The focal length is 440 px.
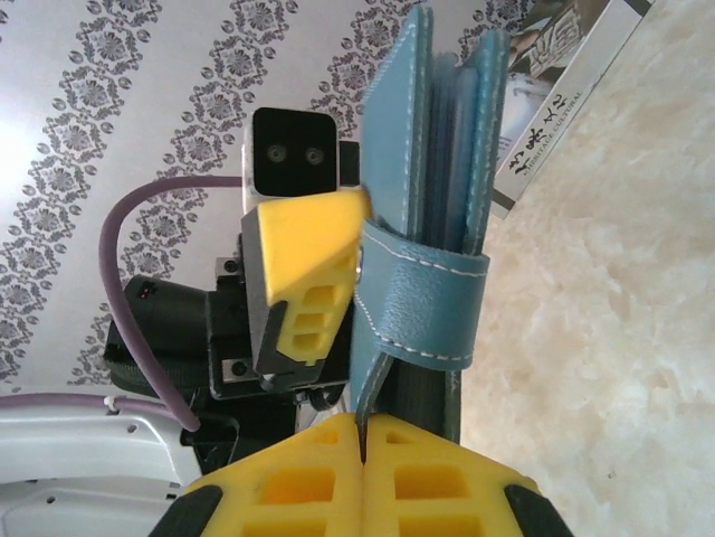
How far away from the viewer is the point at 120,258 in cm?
59.6

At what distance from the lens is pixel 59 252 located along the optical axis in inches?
23.03

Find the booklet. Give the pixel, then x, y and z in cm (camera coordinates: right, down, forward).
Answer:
(547, 78), at (20.3, -20.7, 46.5)

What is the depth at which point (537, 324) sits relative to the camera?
0.385 metres

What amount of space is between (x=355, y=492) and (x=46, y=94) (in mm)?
637

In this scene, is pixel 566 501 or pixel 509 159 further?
pixel 509 159

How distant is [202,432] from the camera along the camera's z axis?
274 millimetres

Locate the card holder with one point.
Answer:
(391, 168)

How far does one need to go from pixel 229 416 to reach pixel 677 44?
18.55 inches

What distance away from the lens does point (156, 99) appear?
21.33 inches

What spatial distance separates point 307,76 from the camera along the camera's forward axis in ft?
1.857

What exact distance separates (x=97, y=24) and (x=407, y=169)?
0.591 m

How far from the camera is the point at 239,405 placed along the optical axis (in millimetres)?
275

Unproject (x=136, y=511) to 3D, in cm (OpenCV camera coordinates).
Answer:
(-18.1, 19.5, 35.6)

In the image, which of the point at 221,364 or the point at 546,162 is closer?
the point at 221,364

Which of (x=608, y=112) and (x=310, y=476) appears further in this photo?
(x=608, y=112)

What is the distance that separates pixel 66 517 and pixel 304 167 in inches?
13.49

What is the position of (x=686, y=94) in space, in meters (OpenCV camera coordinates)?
(0.263, -0.143, 0.348)

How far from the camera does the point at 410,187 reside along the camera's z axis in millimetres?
79
